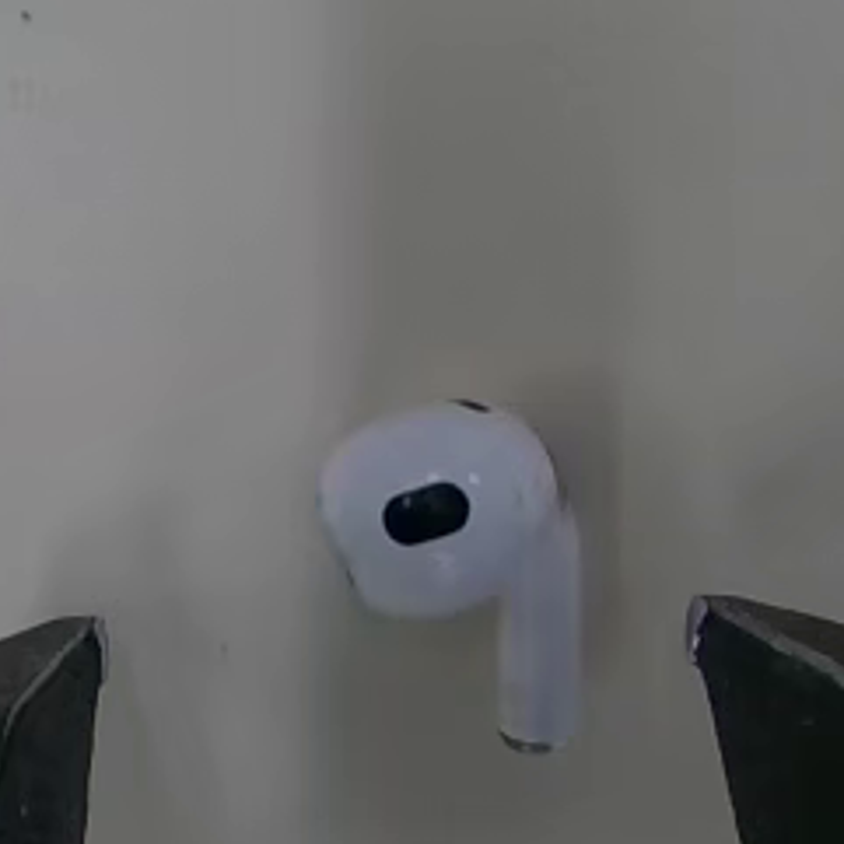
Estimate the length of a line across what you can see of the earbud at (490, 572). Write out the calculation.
Actual span ~ 1.4 cm
Edges: (405, 615), (577, 529)
Span in the image = sqrt((577 - 405)**2 + (615 - 529)**2) = 192 px
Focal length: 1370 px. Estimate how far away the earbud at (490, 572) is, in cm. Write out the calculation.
Distance from the camera = focal length * actual span / span in the image = 1370 * 1.4 / 192 = 10.0 cm
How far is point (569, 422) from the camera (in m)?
0.101
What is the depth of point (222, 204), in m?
0.098
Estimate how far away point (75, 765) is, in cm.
10.6
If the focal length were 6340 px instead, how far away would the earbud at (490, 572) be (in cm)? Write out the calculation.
Distance from the camera = focal length * actual span / span in the image = 6340 * 1.4 / 192 = 46.2 cm
